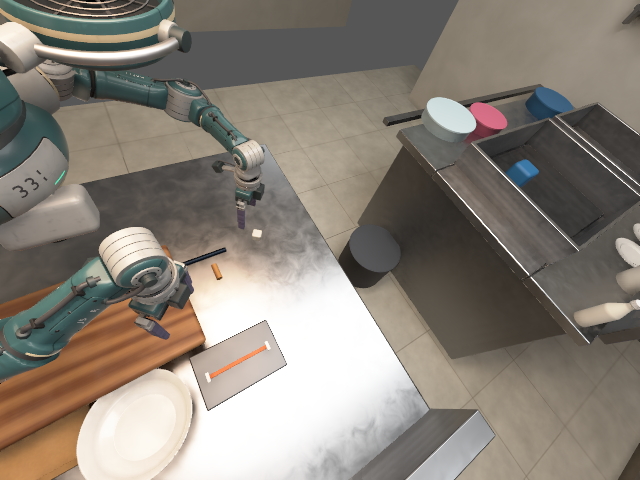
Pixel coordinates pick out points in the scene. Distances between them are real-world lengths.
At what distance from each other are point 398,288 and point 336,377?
1327 millimetres

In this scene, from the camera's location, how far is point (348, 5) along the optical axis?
3683 millimetres

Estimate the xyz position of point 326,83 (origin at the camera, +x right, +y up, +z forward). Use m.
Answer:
(0.072, 1.728, 3.111)

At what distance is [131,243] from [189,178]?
30.89 inches

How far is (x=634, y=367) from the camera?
211.5cm

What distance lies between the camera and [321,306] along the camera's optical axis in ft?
2.923

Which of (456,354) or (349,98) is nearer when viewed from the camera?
(456,354)

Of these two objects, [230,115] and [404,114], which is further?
[230,115]

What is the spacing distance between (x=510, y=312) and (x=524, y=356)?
3.166 ft

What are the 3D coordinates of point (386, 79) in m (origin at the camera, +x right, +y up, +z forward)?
(0.809, 1.953, 3.429)

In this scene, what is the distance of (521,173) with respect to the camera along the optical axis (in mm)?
1357

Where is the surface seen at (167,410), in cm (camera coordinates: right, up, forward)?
(-36.0, -40.3, 66.5)

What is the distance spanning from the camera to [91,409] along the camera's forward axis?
24.07 inches

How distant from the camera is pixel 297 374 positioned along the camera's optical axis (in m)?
0.779

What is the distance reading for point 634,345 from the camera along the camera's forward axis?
7.277ft

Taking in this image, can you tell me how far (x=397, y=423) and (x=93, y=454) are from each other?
71.1 cm

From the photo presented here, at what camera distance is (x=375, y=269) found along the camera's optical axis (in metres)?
1.707

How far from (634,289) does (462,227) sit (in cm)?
71.0

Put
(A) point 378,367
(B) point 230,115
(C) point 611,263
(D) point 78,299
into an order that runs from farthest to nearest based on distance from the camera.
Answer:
(B) point 230,115 → (C) point 611,263 → (A) point 378,367 → (D) point 78,299

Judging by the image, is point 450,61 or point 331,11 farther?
point 331,11

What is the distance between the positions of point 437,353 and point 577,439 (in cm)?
98.1

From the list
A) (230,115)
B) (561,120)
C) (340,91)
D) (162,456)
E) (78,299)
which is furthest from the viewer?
(340,91)

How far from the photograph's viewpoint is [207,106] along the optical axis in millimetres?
665
